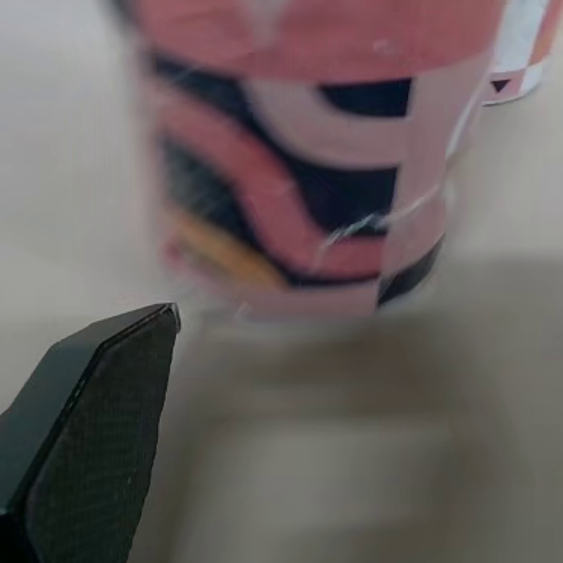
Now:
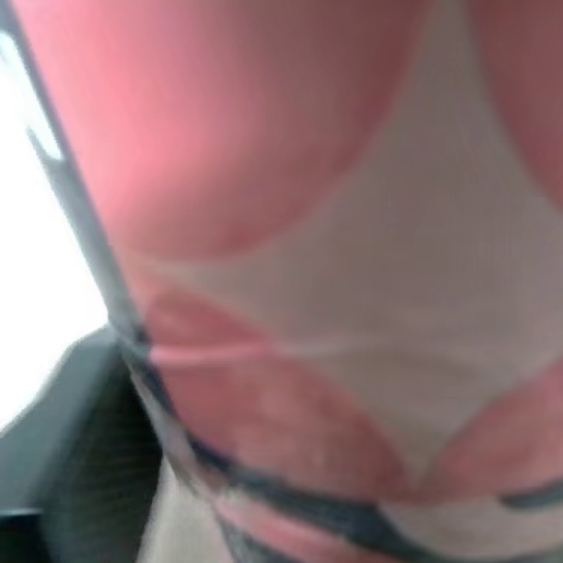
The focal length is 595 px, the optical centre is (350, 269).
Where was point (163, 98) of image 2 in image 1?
out of view
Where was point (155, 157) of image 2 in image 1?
out of view
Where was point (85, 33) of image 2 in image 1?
out of view
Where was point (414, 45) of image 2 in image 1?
out of view
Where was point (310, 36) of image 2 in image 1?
out of view
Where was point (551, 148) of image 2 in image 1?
out of view
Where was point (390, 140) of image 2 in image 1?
out of view
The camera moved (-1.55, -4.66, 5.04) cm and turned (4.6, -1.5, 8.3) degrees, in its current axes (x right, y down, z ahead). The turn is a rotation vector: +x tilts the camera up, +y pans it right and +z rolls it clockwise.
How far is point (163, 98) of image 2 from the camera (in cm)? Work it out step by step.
Match in image 1: out of view, so can't triangulate
Estimated depth ≈ 4.5 cm
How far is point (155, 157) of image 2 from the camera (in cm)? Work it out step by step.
Match in image 1: out of view, so can't triangulate
Estimated depth ≈ 4.8 cm
